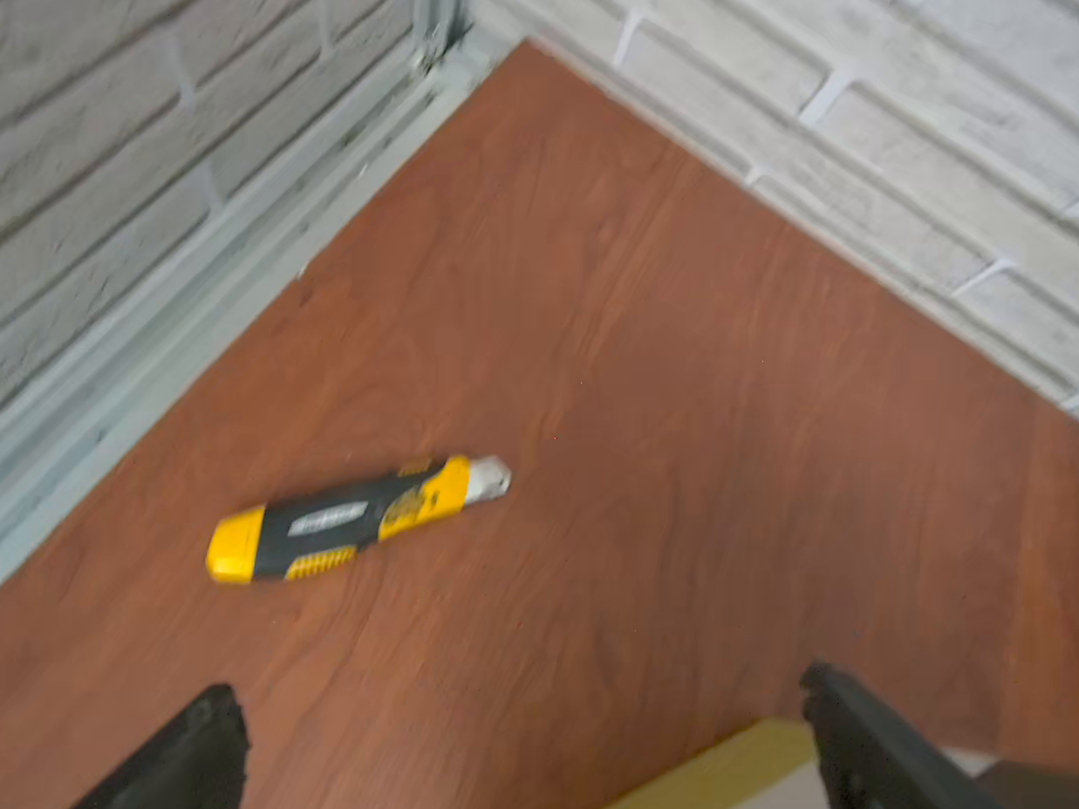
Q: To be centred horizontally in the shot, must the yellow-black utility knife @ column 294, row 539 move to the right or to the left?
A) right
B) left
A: A
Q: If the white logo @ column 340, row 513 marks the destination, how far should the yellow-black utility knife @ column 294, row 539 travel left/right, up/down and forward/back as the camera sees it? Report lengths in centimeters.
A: right: 2 centimetres; up: 1 centimetre; forward: 1 centimetre
